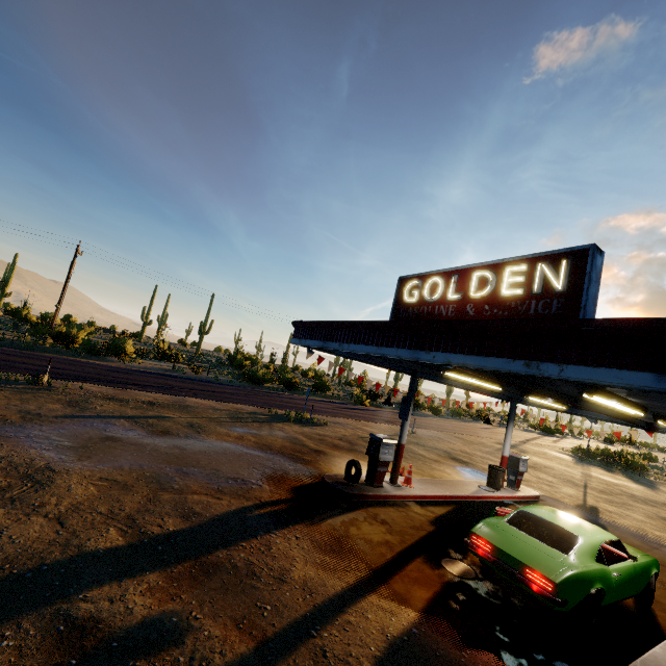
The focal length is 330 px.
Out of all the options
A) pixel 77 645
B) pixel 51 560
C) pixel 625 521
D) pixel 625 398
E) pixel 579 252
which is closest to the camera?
pixel 77 645

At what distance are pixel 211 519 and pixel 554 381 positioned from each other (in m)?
7.73

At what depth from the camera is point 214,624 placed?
4.20 meters

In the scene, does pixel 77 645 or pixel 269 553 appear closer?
pixel 77 645

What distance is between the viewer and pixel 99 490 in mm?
6785

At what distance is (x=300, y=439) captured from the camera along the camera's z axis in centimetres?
1468

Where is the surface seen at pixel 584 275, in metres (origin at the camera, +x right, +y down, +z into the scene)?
(4.78, -1.10, 6.33)

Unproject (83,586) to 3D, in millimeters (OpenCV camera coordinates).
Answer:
(-3207, 3261, 4285)

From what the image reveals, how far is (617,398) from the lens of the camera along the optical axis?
280 inches

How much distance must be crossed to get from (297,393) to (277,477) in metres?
22.8

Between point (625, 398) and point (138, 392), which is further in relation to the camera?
point (138, 392)

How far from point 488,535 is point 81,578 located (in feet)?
22.7

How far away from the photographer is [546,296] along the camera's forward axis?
6.81 metres

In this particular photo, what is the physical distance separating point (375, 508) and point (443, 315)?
563cm

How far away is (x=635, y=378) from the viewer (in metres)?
3.74

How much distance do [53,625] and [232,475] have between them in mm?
5520

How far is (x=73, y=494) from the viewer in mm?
6375

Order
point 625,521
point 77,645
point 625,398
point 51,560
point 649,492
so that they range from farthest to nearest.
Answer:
point 649,492
point 625,521
point 625,398
point 51,560
point 77,645

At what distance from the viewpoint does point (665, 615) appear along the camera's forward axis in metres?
7.11

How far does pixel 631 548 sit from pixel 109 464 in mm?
12576

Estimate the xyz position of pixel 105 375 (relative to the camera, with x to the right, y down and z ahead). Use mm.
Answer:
(-12739, 2361, 18656)

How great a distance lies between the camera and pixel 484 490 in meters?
13.2

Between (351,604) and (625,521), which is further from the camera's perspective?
(625,521)
